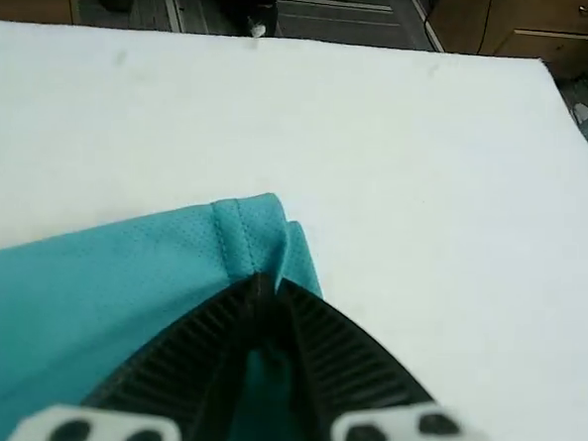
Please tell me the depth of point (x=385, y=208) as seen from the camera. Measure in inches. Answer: 9.2 inches.
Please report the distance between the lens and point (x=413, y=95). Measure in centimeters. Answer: 28.3 centimeters.
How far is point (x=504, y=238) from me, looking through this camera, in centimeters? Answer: 24.8 centimeters.
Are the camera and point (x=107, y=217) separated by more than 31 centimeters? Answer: Nope.
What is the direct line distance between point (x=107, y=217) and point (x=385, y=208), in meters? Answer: 0.134 meters.
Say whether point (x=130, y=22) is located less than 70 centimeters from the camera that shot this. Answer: Nope.
